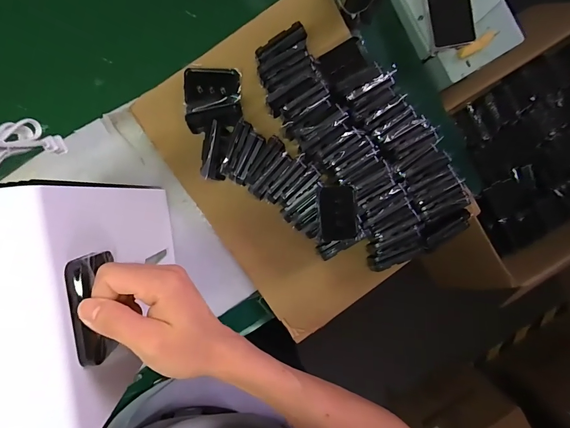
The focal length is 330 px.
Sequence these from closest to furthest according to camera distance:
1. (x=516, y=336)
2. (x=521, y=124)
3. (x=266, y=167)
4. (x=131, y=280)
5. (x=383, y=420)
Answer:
(x=131, y=280) < (x=383, y=420) < (x=266, y=167) < (x=521, y=124) < (x=516, y=336)

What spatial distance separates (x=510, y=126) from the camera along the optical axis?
2.508 feet

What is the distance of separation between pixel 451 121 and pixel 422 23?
284mm

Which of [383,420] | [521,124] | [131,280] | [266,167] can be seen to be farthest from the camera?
[521,124]

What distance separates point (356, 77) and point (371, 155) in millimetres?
121

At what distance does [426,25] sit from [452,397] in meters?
1.220

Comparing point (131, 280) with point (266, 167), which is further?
point (266, 167)

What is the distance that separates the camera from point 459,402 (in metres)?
1.177

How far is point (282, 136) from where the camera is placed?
56.6cm

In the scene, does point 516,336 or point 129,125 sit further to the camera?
point 516,336

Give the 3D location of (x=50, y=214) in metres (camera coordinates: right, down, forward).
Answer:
(-0.167, 0.001, 0.237)

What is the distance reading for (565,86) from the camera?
0.746m

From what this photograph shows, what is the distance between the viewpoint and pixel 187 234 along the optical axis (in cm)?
56.4

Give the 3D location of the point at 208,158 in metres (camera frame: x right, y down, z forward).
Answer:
(-0.117, -0.085, 0.509)

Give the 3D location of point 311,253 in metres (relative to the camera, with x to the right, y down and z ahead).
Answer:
(0.046, 0.070, 0.595)

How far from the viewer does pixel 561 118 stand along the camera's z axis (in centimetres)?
75.7

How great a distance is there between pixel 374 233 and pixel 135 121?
43.2 centimetres

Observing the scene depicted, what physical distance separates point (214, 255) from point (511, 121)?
72.9cm

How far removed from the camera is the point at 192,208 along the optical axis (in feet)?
1.865

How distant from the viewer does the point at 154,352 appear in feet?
0.793

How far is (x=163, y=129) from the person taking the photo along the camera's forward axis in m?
0.550

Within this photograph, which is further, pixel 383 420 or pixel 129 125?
pixel 129 125

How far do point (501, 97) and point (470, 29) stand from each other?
308 mm
